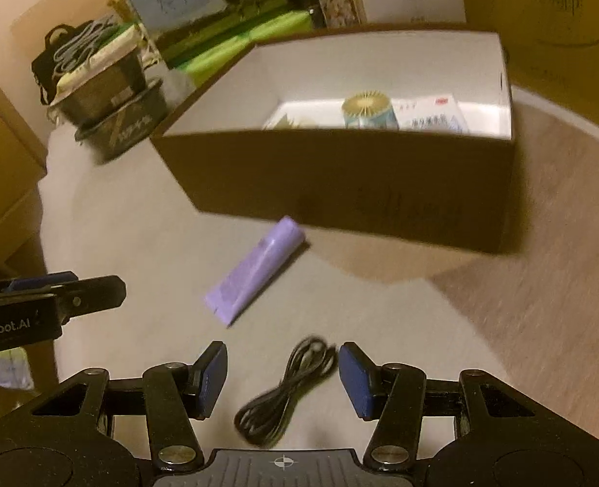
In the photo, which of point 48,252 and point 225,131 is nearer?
point 225,131

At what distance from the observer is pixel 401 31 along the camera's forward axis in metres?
0.377

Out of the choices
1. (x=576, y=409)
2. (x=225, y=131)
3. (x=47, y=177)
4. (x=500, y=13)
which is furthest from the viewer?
(x=47, y=177)

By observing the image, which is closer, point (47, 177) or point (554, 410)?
point (554, 410)

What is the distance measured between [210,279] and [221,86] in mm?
250

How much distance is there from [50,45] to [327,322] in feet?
5.463

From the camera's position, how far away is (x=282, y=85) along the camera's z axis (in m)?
0.517

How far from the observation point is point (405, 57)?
0.403 meters

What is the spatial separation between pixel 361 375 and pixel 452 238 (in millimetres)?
218

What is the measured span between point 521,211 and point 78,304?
1.177 ft

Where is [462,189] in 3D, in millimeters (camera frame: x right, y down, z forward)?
(117, -40, 242)

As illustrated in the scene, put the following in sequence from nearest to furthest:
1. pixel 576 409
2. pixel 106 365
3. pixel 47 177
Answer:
pixel 576 409 < pixel 106 365 < pixel 47 177

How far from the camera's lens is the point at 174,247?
0.404m

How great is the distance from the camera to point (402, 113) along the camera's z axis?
0.315 m

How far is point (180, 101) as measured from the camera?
0.714 m

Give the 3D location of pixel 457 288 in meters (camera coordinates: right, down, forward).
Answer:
(0.127, 0.035, 0.273)

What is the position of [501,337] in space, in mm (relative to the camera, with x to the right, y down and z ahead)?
(152, 67, 236)

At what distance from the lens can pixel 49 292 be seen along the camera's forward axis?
15.1 cm

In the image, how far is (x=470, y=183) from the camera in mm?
235

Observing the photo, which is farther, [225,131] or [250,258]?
[250,258]

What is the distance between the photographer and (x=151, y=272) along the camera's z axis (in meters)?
0.389

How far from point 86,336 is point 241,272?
21.0 cm

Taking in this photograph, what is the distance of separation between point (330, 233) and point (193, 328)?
0.157m
